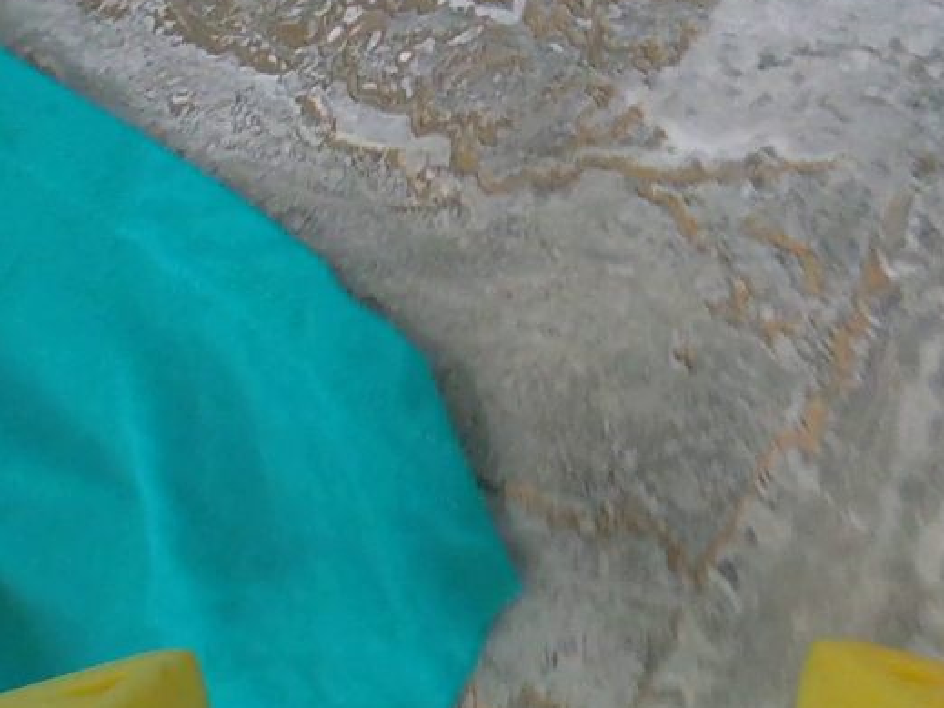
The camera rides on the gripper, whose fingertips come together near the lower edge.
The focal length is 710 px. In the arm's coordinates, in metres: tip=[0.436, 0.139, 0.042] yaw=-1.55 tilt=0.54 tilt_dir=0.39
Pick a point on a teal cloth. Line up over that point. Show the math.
Teal cloth: at (175, 446)
Spot straight below the gripper: (531, 635)
Offset right in the image ≈ -0.060 m
Offset up in the image ≈ 0.031 m
Image right, in the arm's axes = (cos(yaw), sin(yaw)) = (cos(-1.55), sin(-1.55)) = (0.021, -1.000)
Image up, in the arm's axes = (-sin(yaw), cos(yaw)) = (1.000, 0.021)
Move = offset right × image right + offset up × image up = -0.060 × (0.021, -1.000) + 0.031 × (1.000, 0.021) = (0.030, 0.061) m
Target = tip + move = (0.436, 0.139) + (0.030, 0.061) = (0.466, 0.200) m
Length of the move = √(0.030² + 0.061²) = 0.068 m
Lined up already (within 0.02 m)? 0.068 ≥ 0.02, so no
